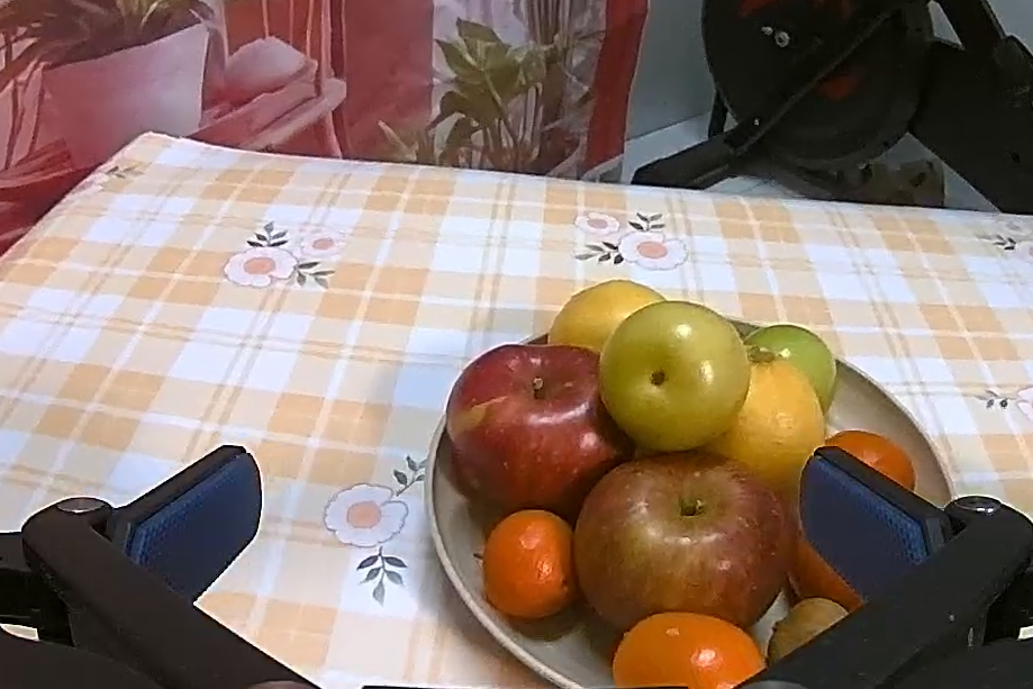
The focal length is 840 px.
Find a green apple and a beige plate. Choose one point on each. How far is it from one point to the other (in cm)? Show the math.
Green apple: at (674, 373), depth ≈ 24.5 cm
Beige plate: at (446, 528), depth ≈ 26.9 cm
Difference in the image plane ≈ 9.0 cm
Depth difference = 26.9 − 24.5 = 2.4 cm
Straight-line distance = √(difference in the image plane² + depth difference²) = √(9.0² + 2.4²) = 9.3 cm
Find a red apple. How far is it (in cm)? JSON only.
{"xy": [532, 425], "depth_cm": 26.5}
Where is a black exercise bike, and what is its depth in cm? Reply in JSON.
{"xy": [985, 105], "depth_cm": 117.4}
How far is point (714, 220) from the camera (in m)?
0.498
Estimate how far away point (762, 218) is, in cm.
50.4
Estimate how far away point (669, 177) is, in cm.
151.2
